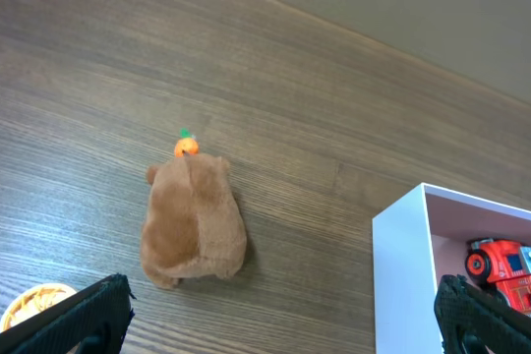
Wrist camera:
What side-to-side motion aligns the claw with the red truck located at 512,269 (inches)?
I'd say 9.1 inches to the right.
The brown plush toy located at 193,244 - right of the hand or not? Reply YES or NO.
NO
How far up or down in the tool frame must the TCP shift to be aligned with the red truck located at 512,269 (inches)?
You'd move 6.0 inches down.
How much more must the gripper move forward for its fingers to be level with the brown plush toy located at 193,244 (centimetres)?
10.7 centimetres ahead.
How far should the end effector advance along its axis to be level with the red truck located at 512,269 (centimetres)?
The red truck located at 512,269 is 17.6 centimetres ahead.
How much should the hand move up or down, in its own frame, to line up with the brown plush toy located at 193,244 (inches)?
It's 2.6 inches down in the gripper's frame.
